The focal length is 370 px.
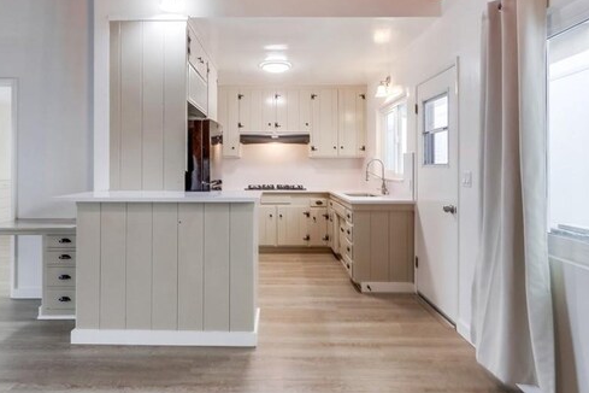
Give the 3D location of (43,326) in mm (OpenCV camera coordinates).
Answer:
(-1880, 964, 2767)

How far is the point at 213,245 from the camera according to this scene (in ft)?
8.05

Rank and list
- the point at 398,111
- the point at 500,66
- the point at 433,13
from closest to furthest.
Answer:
the point at 500,66
the point at 433,13
the point at 398,111

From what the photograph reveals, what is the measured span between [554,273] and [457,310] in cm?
107

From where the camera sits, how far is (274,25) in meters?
3.03

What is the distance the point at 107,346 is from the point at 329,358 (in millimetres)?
1438

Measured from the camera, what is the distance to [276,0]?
287 cm

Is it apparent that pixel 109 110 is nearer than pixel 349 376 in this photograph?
No

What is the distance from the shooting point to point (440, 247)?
304 cm

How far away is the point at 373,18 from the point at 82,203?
2579 mm

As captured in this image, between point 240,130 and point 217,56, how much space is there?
148 cm

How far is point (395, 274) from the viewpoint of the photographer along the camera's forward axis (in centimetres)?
363

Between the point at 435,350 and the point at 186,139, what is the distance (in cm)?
235

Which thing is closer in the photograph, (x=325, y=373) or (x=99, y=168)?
(x=325, y=373)

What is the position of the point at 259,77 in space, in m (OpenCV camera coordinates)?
(-0.47, -1.59, 4.82)

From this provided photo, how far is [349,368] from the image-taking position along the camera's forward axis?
2.24m

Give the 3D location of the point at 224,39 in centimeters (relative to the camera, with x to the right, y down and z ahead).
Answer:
(-65, -147, 333)

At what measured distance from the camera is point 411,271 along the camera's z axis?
11.9ft

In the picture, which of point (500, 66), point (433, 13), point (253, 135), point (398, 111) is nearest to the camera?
point (500, 66)

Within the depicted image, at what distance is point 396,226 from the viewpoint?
3.61 m

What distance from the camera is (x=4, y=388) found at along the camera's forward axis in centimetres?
198

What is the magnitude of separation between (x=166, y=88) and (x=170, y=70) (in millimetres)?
147

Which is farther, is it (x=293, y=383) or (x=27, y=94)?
(x=27, y=94)
